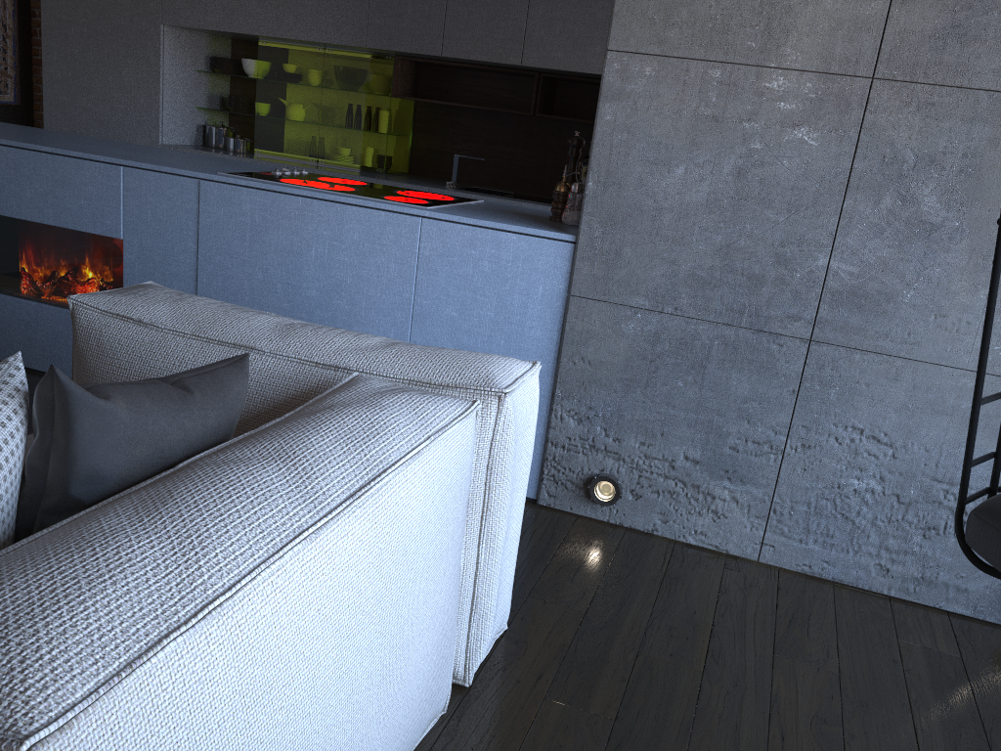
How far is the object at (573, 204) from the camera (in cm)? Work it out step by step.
Endpoints: (581, 182), (569, 225)
Actual size ≈ 13.8 cm
Size in pixels = √((581 − 569)² + (225 − 182)²) = 45 px
Focal length ≈ 870 px
Depth = focal length × actual size / size in pixels = 870 × 13.8 / 45 = 266.8 cm
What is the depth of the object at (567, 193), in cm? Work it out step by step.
Endpoints: (580, 162), (571, 224)
Actual size ≈ 19.9 cm
Size in pixels = √((580 − 571)² + (224 − 162)²) = 63 px
Depth = focal length × actual size / size in pixels = 870 × 19.9 / 63 = 274.8 cm
